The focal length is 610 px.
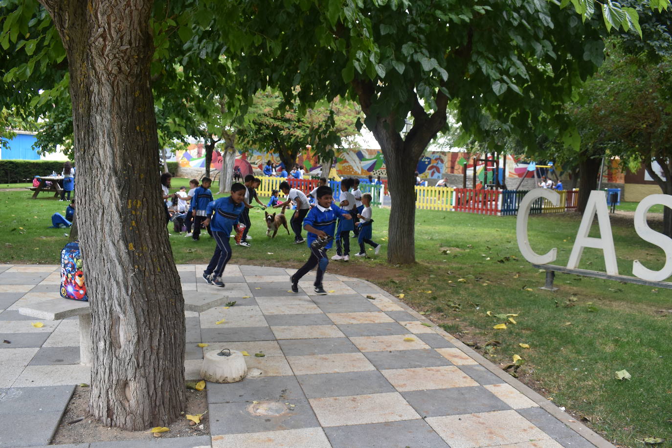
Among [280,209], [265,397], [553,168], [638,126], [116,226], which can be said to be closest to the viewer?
[116,226]

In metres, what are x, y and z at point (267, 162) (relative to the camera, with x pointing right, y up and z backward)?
(-5.02, 4.52, -44.31)

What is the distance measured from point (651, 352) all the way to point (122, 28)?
5756 millimetres

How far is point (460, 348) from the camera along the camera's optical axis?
6.38 metres

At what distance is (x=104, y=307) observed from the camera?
4.16m

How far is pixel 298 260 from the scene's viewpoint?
11.9 metres

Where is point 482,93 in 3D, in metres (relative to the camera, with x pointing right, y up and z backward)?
(1.97, 1.76, -8.15)

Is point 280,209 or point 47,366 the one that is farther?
point 280,209

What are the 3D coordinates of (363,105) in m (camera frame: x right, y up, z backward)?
(0.48, 2.08, -10.67)

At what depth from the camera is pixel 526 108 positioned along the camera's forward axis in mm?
9148

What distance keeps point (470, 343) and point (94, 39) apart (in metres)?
4.77

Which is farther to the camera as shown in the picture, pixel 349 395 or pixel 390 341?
pixel 390 341

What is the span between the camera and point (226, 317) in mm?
7301

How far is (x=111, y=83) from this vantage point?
13.0ft

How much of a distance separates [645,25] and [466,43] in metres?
2.86

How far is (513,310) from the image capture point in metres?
8.04

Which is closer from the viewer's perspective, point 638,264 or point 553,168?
point 638,264

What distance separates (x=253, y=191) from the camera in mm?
15656

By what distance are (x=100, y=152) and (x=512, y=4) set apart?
5811mm

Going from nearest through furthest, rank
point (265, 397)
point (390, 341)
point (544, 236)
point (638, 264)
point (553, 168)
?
point (265, 397) < point (390, 341) < point (638, 264) < point (544, 236) < point (553, 168)

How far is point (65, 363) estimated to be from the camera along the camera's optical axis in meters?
5.44

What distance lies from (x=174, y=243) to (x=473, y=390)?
974 centimetres

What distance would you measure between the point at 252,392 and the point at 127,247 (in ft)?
5.34
